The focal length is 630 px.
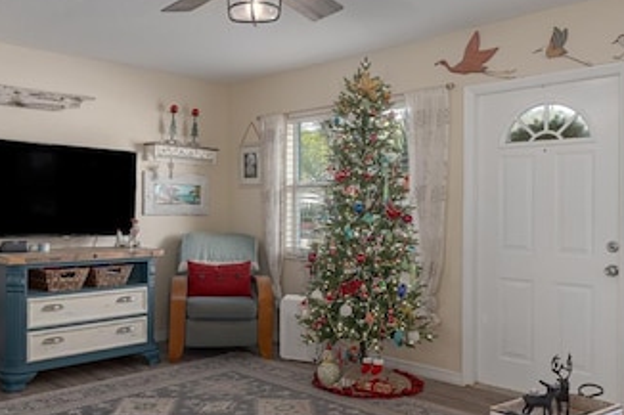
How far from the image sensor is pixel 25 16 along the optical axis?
4.05 meters

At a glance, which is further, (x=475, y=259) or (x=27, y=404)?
(x=475, y=259)

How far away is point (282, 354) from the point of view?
516cm

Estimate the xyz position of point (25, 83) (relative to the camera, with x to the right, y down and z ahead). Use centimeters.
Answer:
(-226, -98, 484)

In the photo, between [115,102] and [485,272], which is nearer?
[485,272]

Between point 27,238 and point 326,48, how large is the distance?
2756mm

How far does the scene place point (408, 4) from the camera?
3983 mm

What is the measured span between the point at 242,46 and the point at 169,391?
2624 mm

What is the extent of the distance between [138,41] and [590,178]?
3.28m

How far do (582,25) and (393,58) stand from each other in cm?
142

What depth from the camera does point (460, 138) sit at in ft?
15.2

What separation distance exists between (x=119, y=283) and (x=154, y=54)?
6.17 ft

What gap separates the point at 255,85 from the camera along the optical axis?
6.11 m

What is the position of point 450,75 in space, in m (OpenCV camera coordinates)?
(0.99, -0.95, 4.67)

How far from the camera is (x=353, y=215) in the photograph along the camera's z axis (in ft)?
14.5

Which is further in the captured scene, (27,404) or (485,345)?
(485,345)

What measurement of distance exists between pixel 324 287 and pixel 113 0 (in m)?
2.35

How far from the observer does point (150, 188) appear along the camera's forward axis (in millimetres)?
5678

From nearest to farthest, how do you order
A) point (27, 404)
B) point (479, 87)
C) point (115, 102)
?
point (27, 404) < point (479, 87) < point (115, 102)

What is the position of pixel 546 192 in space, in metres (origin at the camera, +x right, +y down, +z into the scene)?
(1.53, -0.10, 4.26)

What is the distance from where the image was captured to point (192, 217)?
6.06 meters

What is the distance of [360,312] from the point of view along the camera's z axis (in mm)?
4377

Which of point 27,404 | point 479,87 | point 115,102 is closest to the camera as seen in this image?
point 27,404
